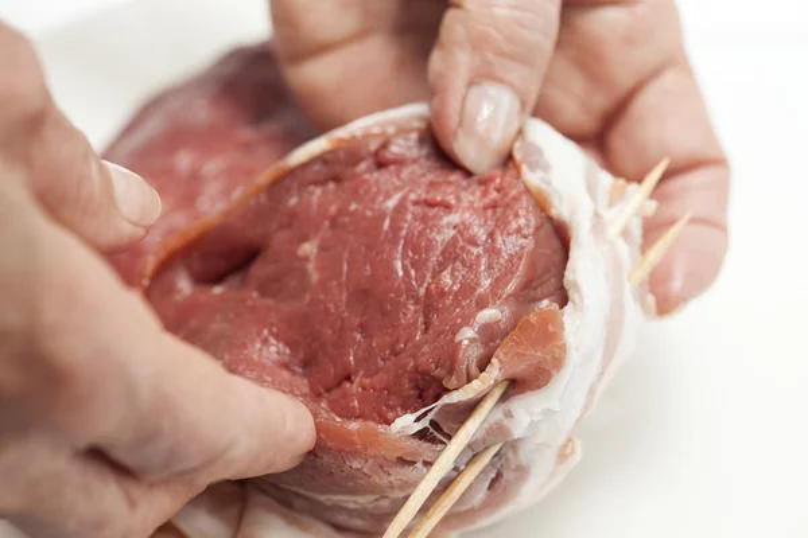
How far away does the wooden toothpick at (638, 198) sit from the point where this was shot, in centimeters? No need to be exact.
Approximately 20 centimeters.

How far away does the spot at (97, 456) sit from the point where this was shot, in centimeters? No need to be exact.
Approximately 15 centimeters.

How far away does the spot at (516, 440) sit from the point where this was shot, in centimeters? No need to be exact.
Approximately 18 centimeters.

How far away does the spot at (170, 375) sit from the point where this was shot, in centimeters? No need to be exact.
Approximately 14 centimeters.

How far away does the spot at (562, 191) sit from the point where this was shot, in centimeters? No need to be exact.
Approximately 19 centimeters.

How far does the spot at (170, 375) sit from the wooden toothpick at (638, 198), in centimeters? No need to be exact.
Somewhere around 9 centimeters.

